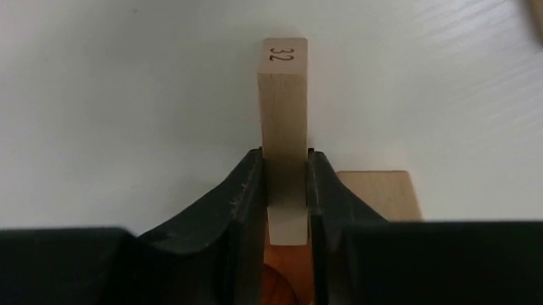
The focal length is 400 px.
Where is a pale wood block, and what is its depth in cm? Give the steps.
Position in the image: (284, 63)
Edge pixels: (262, 141), (307, 141)
Apparent span = 307 - 262 = 45 px
Actual span ≈ 1.4 cm
Distance from the camera = focal length × actual span / apparent span = 400 × 1.4 / 45 = 12.4 cm
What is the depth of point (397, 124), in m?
0.154
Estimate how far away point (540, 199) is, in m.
0.175
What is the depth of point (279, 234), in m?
0.147
